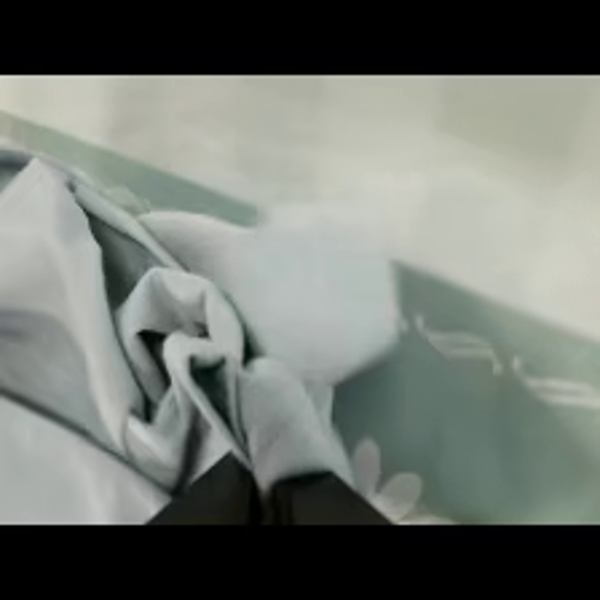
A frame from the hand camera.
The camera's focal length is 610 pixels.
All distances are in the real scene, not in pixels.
> Say how far pixel (218, 111) is from pixel (234, 191). A rough figure will do. Tell me briefly.
Estimated: 3 centimeters.
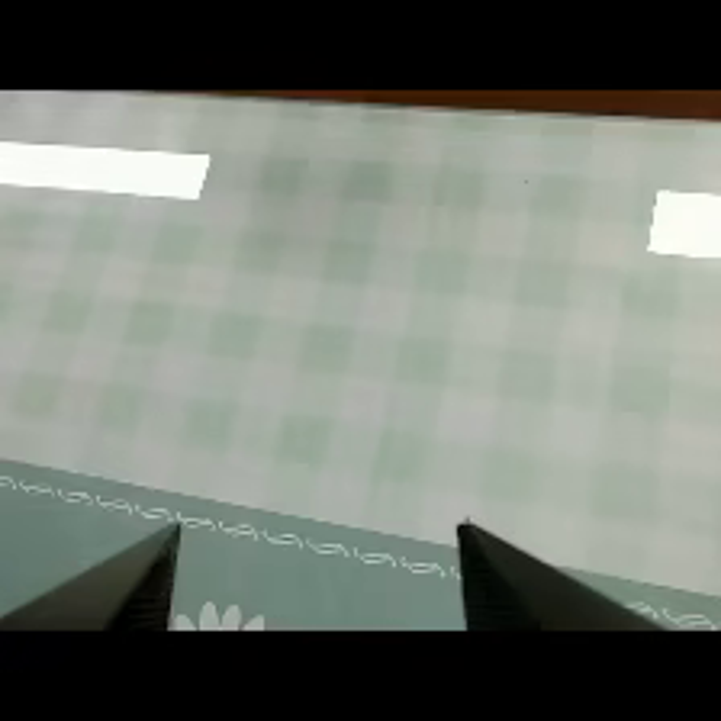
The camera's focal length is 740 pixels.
> Say how far pixel (648, 516) is from pixel (33, 497). A rough figure will do. Tell me briefly.
Estimated: 47 centimeters.
